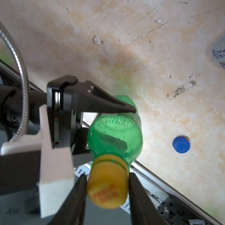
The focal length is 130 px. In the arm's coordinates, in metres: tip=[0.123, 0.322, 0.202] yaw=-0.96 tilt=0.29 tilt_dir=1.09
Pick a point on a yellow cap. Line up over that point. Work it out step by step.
Yellow cap: pixel (107, 195)
Where the gripper would land: (108, 182)
Offset right in the picture ≈ 0.002 m
Offset up in the picture ≈ 0.002 m
Picture right, in the arm's axes = (cos(yaw), sin(yaw)) = (cos(-0.96), sin(-0.96)) = (0.574, -0.819)
Picture up, in the arm's axes = (-sin(yaw), cos(yaw)) = (0.819, 0.574)
Move = offset right × picture right + offset up × picture up = 0.002 × (0.574, -0.819) + 0.002 × (0.819, 0.574) = (0.003, 0.000) m
Goal = tip + move = (0.123, 0.322) + (0.003, 0.000) = (0.126, 0.322) m
Distance to move = √(0.003² + 0.000²) = 0.003 m
Already lined up (within 0.02 m)? 0.003 < 0.02, so yes
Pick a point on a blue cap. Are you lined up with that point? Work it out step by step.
Blue cap: pixel (181, 144)
Where the gripper would land: (108, 182)
Offset right in the picture ≈ 0.132 m
Offset up in the picture ≈ -0.050 m, ignoring height (the point only appears above the landing spot because of the viewpoint)
Picture right, in the arm's axes = (cos(yaw), sin(yaw)) = (cos(-0.96), sin(-0.96)) = (0.574, -0.819)
Picture up, in the arm's axes = (-sin(yaw), cos(yaw)) = (0.819, 0.574)
Move = offset right × picture right + offset up × picture up = 0.132 × (0.574, -0.819) + (-0.050) × (0.819, 0.574) = (0.035, -0.137) m
Goal = tip + move = (0.123, 0.322) + (0.035, -0.137) = (0.158, 0.185) m
Distance to move = √(0.035² + (-0.137)²) = 0.141 m
Lined up (within 0.02 m)? 0.141 ≥ 0.02, so no
